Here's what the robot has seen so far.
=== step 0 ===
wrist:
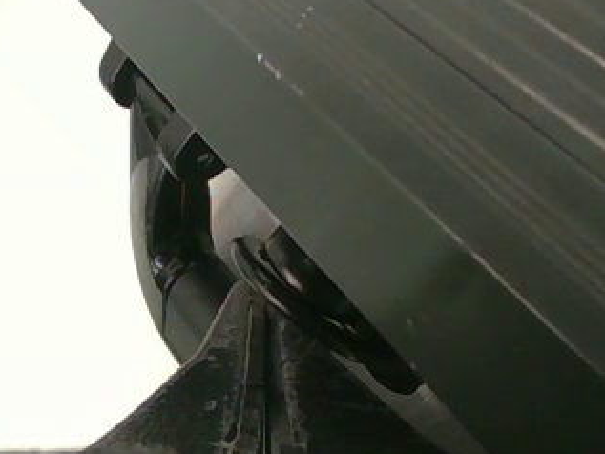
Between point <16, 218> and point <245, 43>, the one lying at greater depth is point <16, 218>.
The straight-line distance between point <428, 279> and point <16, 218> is 7.7 in.
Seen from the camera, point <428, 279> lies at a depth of 2.7 in.
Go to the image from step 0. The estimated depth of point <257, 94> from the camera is 3.2 in.
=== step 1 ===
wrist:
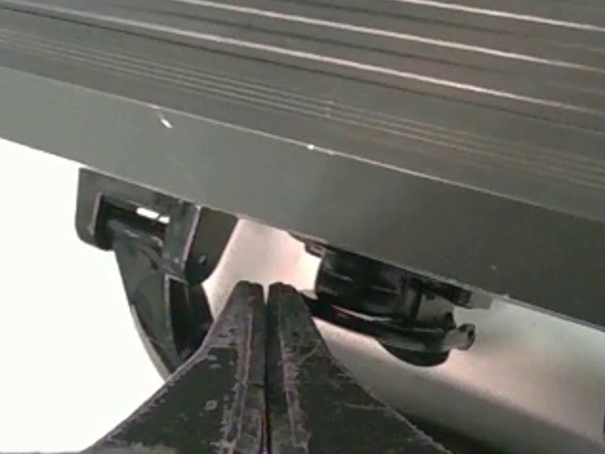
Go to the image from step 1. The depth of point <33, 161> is 10.3 in.
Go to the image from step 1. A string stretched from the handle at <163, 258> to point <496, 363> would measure 3.2 in.
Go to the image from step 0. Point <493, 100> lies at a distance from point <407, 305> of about 0.8 in.
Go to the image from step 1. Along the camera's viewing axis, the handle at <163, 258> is 7.1 in out.
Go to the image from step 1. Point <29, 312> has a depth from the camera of 10.1 in.
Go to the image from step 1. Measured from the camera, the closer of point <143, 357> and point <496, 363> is point <496, 363>.
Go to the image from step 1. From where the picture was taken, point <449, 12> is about 4.2 in away.
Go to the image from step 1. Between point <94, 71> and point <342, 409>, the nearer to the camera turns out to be point <342, 409>.
